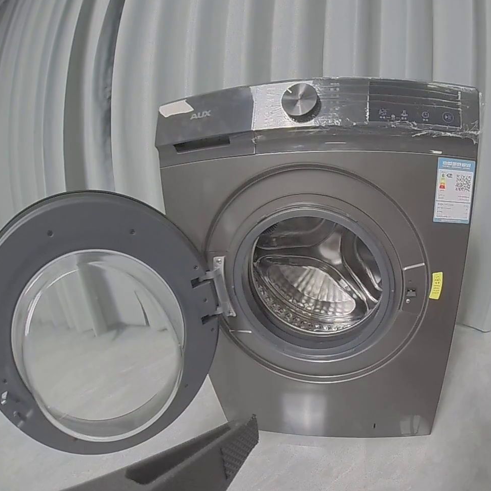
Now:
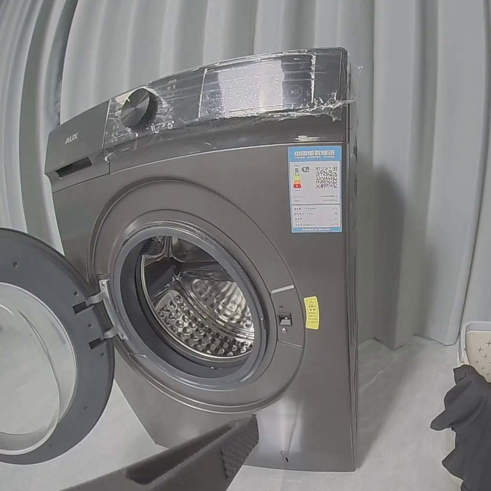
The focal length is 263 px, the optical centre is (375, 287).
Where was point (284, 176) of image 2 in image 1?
[433, 178]
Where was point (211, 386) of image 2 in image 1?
[318, 357]
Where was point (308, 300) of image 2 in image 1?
[435, 275]
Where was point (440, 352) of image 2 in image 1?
[478, 337]
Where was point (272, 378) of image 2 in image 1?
[385, 345]
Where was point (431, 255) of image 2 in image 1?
[474, 251]
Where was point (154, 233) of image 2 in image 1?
[297, 213]
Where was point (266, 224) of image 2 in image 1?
[412, 214]
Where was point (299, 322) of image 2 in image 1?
[423, 294]
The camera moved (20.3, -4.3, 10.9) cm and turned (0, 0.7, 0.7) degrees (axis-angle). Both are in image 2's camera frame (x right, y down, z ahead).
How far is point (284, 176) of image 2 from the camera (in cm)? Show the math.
Same point in image 1: (433, 178)
Lens distortion: too large to triangulate
Depth ≈ 30.6 cm
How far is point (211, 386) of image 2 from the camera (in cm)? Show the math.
Same point in image 1: (318, 357)
Lens distortion: too large to triangulate
Depth ≈ 44.5 cm
